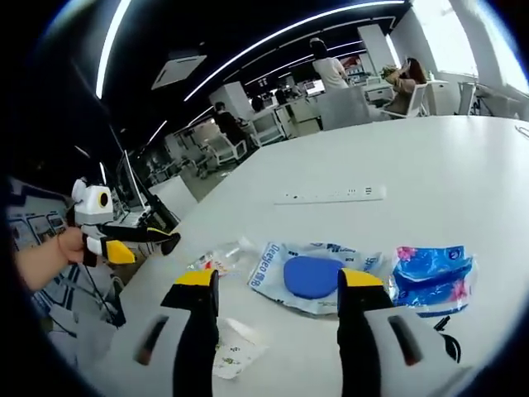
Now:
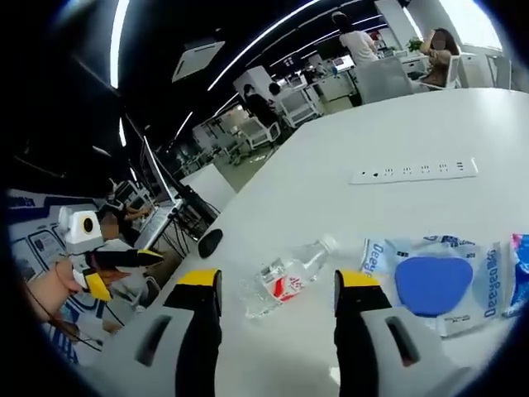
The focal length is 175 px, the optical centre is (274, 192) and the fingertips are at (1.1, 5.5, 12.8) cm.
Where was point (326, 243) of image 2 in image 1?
[242, 243]
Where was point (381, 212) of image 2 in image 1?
[289, 225]
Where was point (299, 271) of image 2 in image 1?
[222, 258]
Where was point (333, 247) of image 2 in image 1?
[246, 246]
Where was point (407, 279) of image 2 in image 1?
[293, 271]
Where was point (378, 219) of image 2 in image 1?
[285, 229]
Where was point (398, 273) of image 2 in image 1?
[286, 266]
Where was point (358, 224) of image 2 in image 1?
[270, 232]
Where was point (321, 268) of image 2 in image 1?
[238, 260]
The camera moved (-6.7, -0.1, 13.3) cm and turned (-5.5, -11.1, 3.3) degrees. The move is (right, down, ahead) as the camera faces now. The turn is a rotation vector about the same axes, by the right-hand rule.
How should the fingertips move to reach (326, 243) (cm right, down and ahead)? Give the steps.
In image 1: (242, 243)
Lens distortion: too large to triangulate
Depth: about 22.9 cm
Right of the camera: about 7.3 cm
Down from the camera: about 7.1 cm
Offset = (right, down, depth) - fingertips = (7.3, 7.1, 22.9) - (1.1, 5.5, 12.8) = (6.2, 1.6, 10.1) cm
Between the fingers? no
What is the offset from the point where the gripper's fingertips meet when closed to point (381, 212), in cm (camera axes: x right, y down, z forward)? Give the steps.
In image 1: (289, 225)
Lens distortion: too large to triangulate
Depth: about 25.3 cm
Right of the camera: about 18.0 cm
Down from the camera: about 3.5 cm
Offset = (right, down, depth) - fingertips = (18.0, 3.5, 25.3) - (1.1, 5.5, 12.8) = (16.9, -2.0, 12.5) cm
Between the fingers? no
